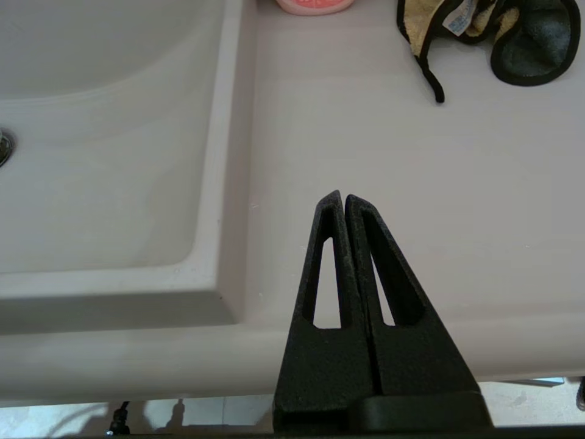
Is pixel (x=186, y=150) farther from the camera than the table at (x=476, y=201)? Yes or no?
Yes

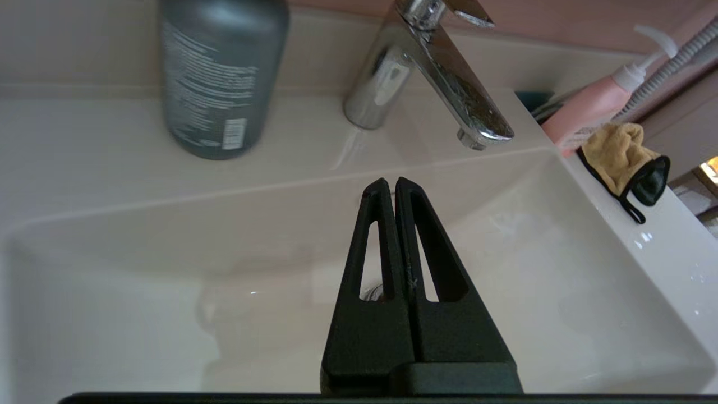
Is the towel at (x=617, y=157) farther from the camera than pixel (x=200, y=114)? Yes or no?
Yes

